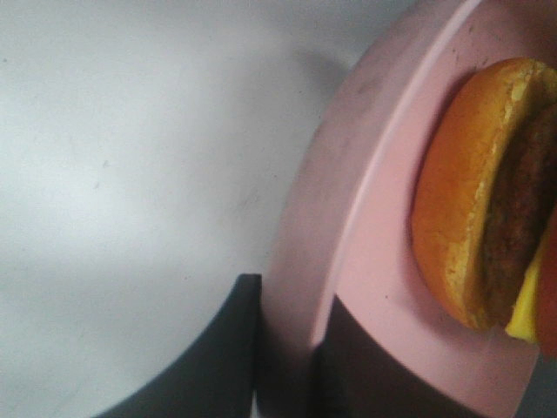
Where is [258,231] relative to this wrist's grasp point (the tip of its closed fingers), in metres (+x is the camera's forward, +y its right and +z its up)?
(0.130, -0.012, 0.009)

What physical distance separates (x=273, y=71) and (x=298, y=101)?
2.3 cm

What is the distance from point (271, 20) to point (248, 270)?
0.137 metres

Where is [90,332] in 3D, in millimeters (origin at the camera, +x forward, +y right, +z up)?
(207, -88, -66)

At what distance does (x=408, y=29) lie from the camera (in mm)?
91

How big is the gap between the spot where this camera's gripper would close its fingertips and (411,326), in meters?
0.064

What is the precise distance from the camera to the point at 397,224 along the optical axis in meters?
0.147

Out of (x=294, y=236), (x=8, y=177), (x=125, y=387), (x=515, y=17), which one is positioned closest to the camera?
(x=294, y=236)

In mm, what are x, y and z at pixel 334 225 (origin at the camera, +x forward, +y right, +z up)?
(77, 10, -6)

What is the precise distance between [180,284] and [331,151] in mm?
166

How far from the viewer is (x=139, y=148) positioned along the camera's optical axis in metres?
0.199

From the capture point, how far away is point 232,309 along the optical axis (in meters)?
0.094

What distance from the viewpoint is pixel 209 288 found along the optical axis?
0.788ft

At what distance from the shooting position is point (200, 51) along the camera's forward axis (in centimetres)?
20.5

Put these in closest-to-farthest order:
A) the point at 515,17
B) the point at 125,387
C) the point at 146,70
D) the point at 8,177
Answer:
1. the point at 515,17
2. the point at 8,177
3. the point at 146,70
4. the point at 125,387

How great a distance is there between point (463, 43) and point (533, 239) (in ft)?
0.212

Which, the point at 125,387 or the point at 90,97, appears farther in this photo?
the point at 125,387

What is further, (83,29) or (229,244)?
(229,244)

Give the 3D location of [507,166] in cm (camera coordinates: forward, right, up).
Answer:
(13.4, 7.0, 0.8)

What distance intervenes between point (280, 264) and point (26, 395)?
17.5 cm

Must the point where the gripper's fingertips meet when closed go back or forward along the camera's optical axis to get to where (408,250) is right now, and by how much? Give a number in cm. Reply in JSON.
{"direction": "forward", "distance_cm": 3.3}

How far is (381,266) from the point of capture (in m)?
0.144

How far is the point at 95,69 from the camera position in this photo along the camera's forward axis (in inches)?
7.10

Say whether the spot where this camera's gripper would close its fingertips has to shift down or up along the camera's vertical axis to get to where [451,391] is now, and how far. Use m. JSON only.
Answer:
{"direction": "down", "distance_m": 0.047}

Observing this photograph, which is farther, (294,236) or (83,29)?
(83,29)

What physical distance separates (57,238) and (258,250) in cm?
10.6

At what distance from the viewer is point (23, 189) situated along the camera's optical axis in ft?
0.575
